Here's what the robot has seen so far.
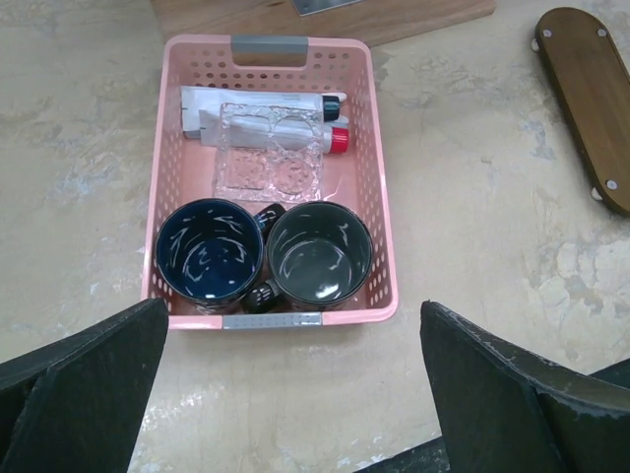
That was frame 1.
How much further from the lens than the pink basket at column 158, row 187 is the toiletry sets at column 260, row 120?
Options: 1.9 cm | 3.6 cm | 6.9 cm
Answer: 6.9 cm
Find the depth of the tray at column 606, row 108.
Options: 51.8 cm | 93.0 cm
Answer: 51.8 cm
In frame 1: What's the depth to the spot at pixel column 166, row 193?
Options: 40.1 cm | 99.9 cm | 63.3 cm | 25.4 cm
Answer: 40.1 cm
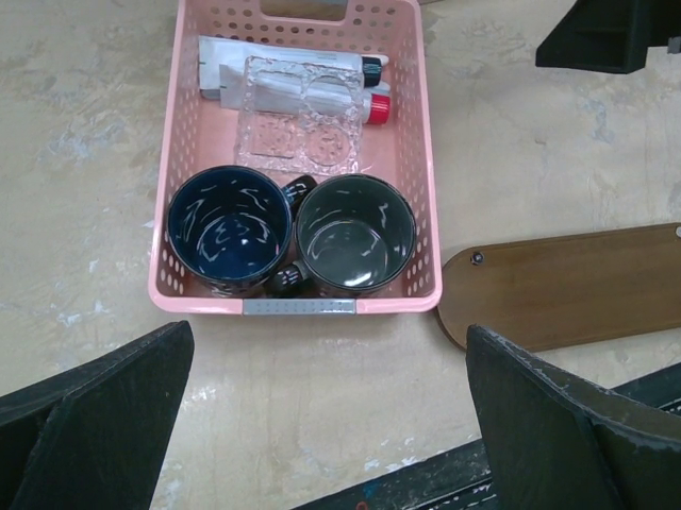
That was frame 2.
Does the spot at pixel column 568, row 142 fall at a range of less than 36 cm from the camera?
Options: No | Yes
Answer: No
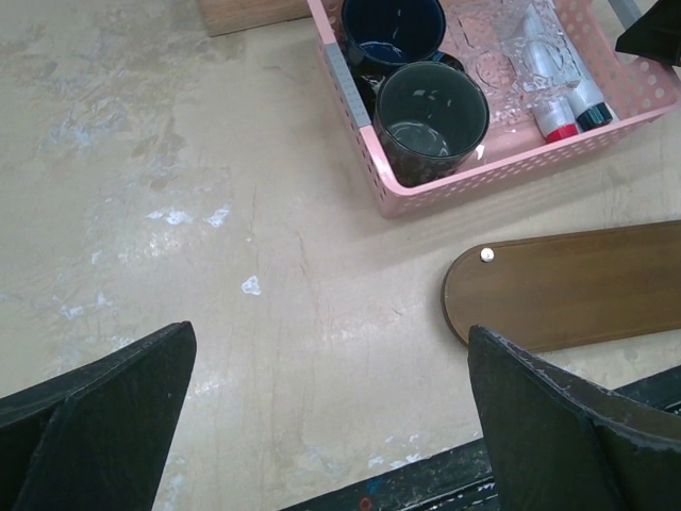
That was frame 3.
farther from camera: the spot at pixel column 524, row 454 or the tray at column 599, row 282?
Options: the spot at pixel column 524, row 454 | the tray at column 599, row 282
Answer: the tray at column 599, row 282
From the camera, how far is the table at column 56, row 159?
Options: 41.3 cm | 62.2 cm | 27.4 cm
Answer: 41.3 cm
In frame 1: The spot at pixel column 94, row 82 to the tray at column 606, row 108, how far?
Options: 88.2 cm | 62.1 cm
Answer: 62.1 cm
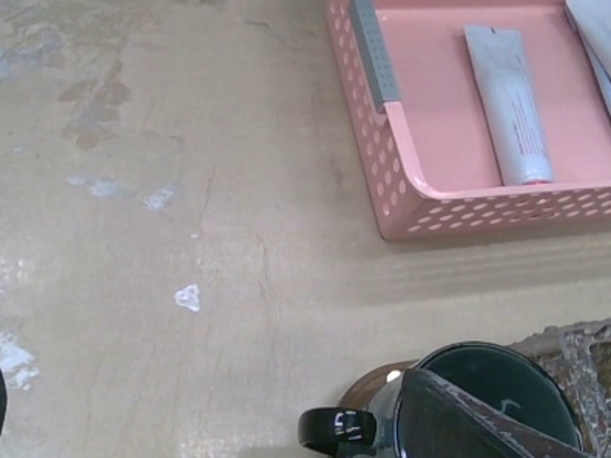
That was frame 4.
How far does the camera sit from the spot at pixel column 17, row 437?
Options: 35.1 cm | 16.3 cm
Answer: 35.1 cm
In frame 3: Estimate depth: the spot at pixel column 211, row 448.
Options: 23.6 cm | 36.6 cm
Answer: 36.6 cm
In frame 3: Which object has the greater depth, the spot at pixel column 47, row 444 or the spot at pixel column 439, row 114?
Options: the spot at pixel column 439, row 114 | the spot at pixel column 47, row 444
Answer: the spot at pixel column 439, row 114
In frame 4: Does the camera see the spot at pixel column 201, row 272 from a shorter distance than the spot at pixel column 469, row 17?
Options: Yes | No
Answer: Yes
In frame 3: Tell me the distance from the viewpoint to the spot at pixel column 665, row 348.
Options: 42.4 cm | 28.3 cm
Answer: 42.4 cm
